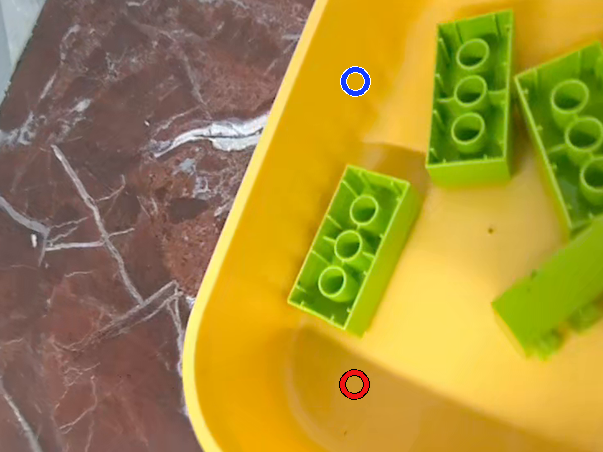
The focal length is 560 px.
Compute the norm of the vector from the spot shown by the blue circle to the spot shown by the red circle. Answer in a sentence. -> I get 5.0 inches.
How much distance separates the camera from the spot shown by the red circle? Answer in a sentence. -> Its depth is about 9.5 inches.
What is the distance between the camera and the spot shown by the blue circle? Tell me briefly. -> Around 10.3 inches.
